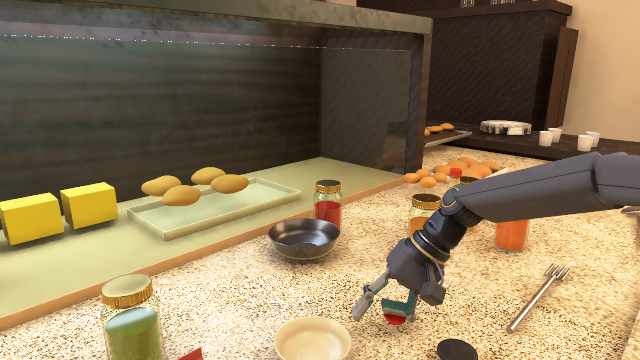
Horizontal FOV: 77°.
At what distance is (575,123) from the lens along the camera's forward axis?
238.4cm

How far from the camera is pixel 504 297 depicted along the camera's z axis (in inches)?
29.11

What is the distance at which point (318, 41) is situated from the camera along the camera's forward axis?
5.209 ft

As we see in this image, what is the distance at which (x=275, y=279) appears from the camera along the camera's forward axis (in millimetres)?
799

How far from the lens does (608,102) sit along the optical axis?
7.390 feet

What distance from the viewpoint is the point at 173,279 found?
0.799 m

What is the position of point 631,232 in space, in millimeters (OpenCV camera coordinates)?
(791, 133, 1024)

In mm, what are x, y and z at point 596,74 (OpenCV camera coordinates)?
(1555, -593, 2265)

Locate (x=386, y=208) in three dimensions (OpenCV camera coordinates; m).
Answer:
(0.196, 0.084, 1.189)

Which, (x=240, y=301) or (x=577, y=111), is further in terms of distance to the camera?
(x=577, y=111)

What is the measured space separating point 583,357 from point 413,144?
0.896 meters

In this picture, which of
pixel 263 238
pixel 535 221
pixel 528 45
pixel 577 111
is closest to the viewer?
pixel 263 238

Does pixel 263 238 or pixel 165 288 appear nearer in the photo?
pixel 165 288

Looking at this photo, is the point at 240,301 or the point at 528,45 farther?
the point at 528,45

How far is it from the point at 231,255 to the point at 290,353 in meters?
0.361

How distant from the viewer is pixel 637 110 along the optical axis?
7.120 ft

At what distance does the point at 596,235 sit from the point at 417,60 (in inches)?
28.37

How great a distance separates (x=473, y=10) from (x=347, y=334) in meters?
2.233

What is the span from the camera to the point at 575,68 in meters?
2.329

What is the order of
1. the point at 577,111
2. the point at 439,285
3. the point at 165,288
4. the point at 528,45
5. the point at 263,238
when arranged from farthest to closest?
the point at 577,111 > the point at 528,45 > the point at 263,238 > the point at 165,288 > the point at 439,285

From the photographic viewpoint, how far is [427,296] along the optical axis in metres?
0.515

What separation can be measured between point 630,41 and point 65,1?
258.2cm

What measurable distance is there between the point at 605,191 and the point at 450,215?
210 millimetres
